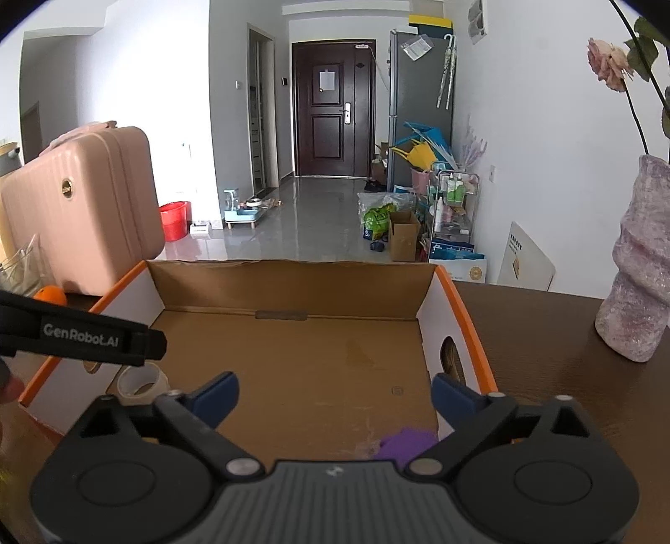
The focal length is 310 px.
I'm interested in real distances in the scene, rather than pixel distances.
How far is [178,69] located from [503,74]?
2455mm

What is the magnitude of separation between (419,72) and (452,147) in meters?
0.74

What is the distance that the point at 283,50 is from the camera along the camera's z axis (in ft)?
10.34

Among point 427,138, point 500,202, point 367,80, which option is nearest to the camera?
point 500,202

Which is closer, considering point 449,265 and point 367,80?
point 449,265

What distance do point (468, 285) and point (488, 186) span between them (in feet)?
4.55

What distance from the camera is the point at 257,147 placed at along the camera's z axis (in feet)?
10.47

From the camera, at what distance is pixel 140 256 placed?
1.265 feet

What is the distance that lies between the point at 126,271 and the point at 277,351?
0.26 meters

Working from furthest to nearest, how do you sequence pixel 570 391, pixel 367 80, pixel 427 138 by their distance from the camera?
pixel 367 80 > pixel 427 138 > pixel 570 391

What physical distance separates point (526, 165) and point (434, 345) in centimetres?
115.6

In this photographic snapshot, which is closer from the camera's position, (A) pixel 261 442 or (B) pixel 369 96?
(A) pixel 261 442

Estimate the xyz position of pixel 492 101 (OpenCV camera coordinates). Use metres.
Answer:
(0.852, -1.101, 1.283)

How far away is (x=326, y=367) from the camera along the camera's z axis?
0.28 meters

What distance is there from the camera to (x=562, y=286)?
0.77 m

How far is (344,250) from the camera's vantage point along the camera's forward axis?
91.62 inches

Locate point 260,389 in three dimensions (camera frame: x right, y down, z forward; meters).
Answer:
(-0.066, 0.076, 0.259)

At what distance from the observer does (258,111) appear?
304.6cm

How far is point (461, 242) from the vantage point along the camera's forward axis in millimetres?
1747

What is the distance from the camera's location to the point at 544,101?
30.03 inches

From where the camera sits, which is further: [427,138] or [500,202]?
[427,138]

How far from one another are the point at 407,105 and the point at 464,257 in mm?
1650

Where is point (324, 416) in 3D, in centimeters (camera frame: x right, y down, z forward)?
(-0.9, 9.1, 23.6)
